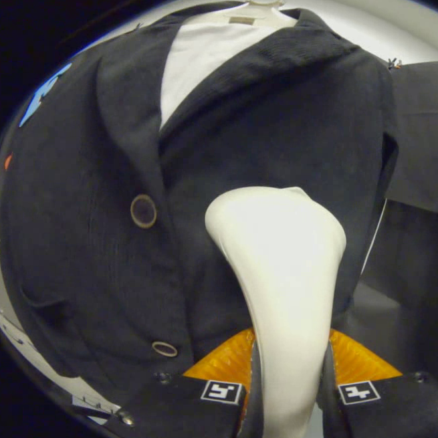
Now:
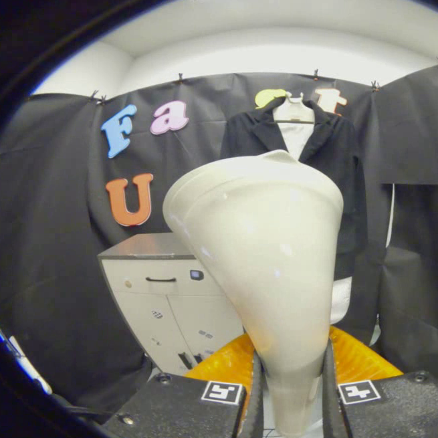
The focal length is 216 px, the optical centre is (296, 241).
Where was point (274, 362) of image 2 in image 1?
moved
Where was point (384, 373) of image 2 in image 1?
on the gripper
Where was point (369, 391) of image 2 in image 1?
on the gripper
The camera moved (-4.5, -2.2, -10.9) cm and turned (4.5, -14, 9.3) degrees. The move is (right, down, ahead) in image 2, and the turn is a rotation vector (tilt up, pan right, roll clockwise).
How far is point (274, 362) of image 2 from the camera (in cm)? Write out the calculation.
In image 1: it moved, so can't triangulate
Depth by eye ≈ 9.4 cm
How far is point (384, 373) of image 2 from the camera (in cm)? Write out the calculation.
In image 1: it moves with the camera, so can't triangulate
Depth by eye ≈ 7.5 cm
